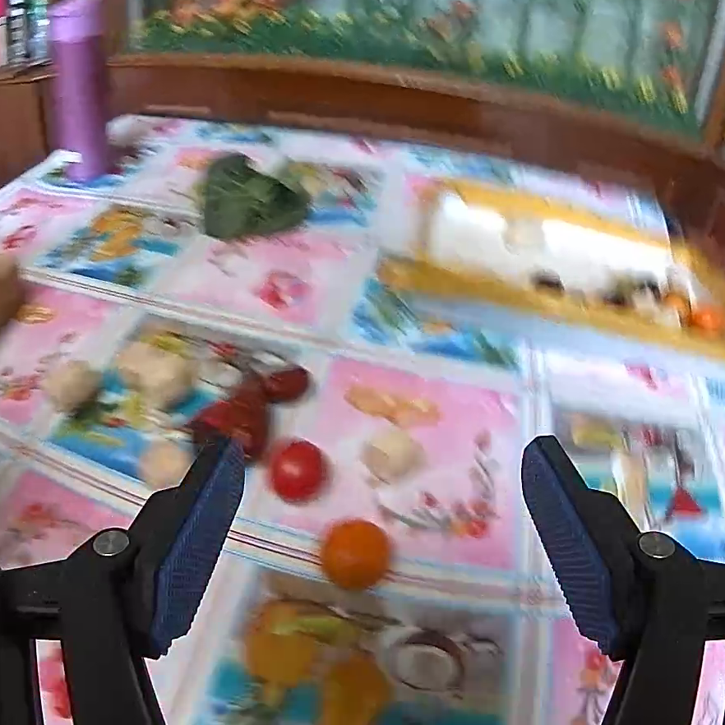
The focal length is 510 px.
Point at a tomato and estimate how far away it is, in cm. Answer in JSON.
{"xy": [299, 471], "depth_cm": 23.1}
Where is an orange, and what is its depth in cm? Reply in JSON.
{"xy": [357, 553], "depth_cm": 19.9}
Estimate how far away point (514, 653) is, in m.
0.184
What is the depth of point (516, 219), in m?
0.462
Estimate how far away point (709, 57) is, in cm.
105.0
